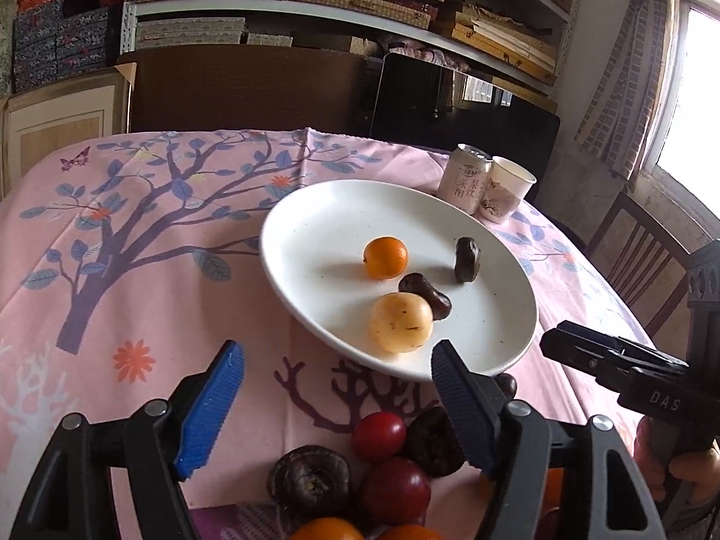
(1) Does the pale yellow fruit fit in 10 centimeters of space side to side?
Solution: yep
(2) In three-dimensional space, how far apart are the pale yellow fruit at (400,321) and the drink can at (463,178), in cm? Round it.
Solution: 28 centimeters
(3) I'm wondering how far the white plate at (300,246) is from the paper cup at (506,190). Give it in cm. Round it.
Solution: 30 centimeters
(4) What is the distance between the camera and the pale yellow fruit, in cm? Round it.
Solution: 20 centimeters
